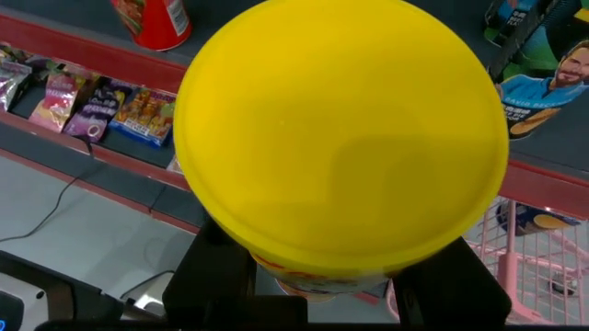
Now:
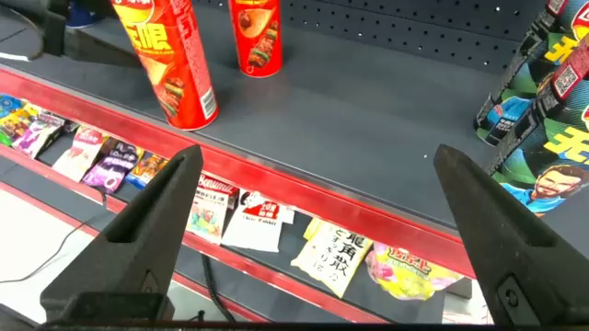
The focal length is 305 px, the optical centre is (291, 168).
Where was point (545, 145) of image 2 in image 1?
[576, 14]
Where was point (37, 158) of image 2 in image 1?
[10, 111]
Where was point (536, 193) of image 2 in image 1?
[555, 81]
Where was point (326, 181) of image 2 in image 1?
hidden
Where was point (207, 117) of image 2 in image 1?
[179, 33]
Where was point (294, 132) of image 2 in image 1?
hidden
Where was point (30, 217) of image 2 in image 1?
[21, 176]
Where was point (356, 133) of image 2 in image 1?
hidden
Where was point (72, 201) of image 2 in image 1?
[60, 157]
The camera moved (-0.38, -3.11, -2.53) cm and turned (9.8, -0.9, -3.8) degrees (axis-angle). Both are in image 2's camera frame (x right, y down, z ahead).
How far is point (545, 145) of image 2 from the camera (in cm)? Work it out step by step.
Match in image 1: (576, 14)
Lens distortion: small
Without the rotation = (576, 14) rotated by (-9.8, 0.9, 3.8) degrees = (574, 91)
Disparity in y = 91 - 145 = -54 px
Pixels from centre = 91 - 168 = -77 px
Depth = (focal length * move down - pixels from centre * move ahead) / disparity = (305 * (-3.11) - (-77) * (-2.53)) / (-54) = (-948.55 - 194.81) / (-54) = -1143.36 / (-54) = 21.2 cm
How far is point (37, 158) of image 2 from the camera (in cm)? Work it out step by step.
Match in image 1: (10, 111)
Lens distortion: small
Without the rotation = (10, 111) rotated by (-9.8, 0.9, 3.8) degrees = (27, 147)
Disparity in y = 147 - 158 = -11 px
Pixels from centre = 147 - 168 = -21 px
Depth = (focal length * move down - pixels from centre * move ahead) / disparity = (305 * (-3.11) - (-21) * (-2.53)) / (-11) = (-948.55 - 53.13) / (-11) = -1001.68 / (-11) = 91.1 cm
